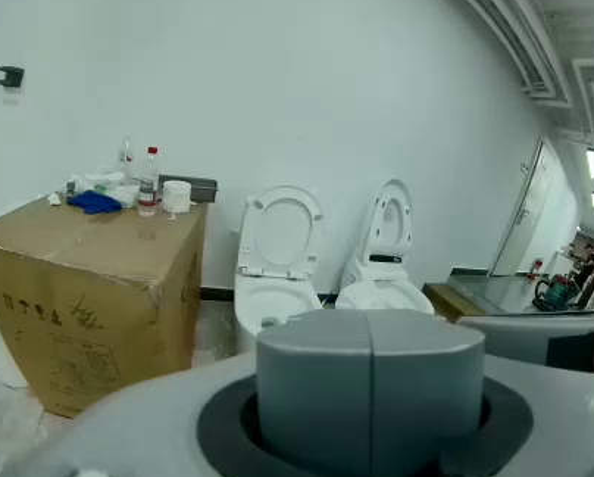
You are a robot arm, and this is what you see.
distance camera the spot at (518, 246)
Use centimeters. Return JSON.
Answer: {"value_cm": 217.2}
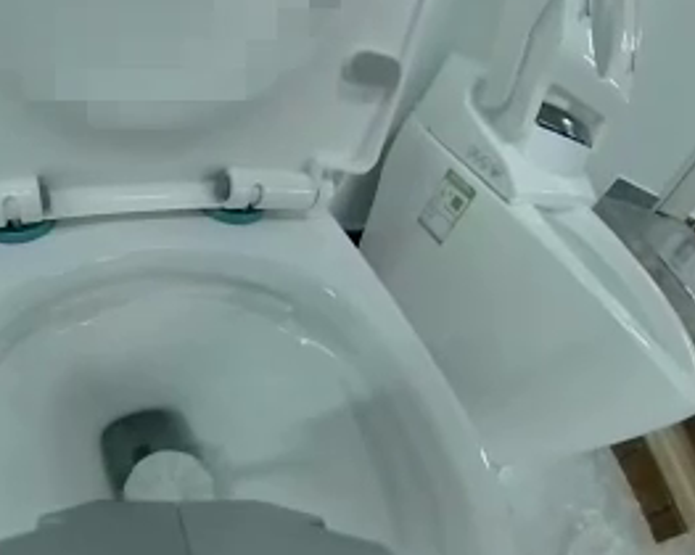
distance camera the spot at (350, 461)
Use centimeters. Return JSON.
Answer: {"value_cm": 29.1}
